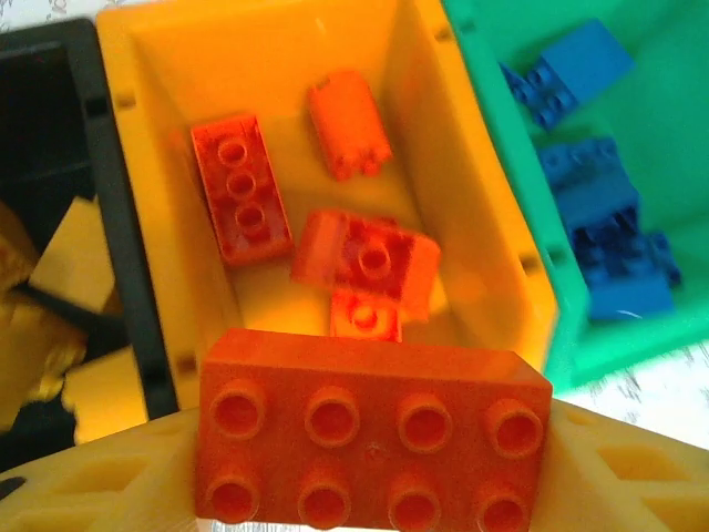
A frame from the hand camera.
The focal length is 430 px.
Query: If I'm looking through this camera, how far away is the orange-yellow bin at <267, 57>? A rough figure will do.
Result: roughly 18 cm
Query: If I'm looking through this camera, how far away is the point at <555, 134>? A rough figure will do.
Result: roughly 24 cm
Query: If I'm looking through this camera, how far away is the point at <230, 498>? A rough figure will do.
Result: roughly 7 cm
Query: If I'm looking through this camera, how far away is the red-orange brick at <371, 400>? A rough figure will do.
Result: roughly 7 cm
